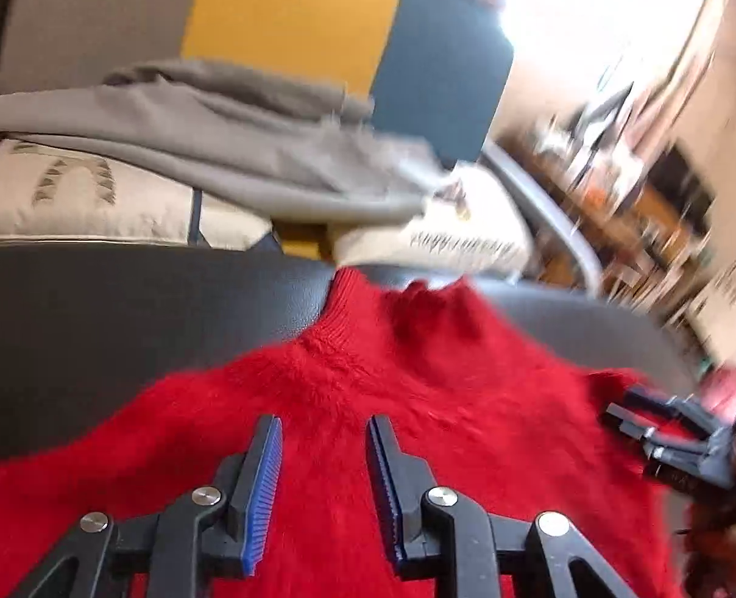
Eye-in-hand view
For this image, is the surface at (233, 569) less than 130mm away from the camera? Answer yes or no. Yes.
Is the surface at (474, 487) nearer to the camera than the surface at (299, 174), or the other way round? The surface at (474, 487).
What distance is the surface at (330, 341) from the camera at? 220mm.
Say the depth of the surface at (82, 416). 137mm.
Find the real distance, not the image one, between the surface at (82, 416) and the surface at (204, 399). 66mm.
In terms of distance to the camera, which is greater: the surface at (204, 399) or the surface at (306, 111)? The surface at (306, 111).
